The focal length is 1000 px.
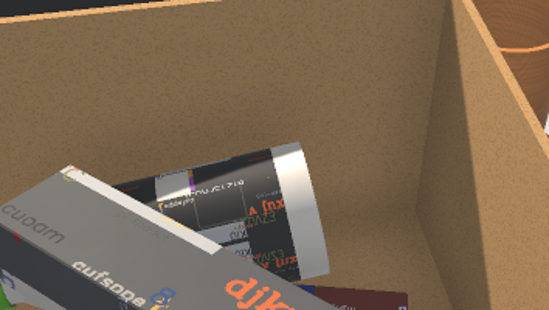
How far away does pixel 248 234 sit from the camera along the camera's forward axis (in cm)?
47.8

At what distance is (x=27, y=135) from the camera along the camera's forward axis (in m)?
0.532

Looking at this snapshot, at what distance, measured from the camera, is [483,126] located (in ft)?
1.593

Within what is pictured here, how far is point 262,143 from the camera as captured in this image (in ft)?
1.856

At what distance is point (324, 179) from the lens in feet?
1.945

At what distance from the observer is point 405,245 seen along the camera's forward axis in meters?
0.603

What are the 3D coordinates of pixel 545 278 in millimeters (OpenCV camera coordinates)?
(116, 53, 427)

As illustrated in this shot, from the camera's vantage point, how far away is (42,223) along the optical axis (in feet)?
1.391

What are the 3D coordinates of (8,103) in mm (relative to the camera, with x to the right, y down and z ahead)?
(-138, -27, 516)

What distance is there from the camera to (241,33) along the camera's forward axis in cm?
51.4

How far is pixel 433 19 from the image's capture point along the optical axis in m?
0.530
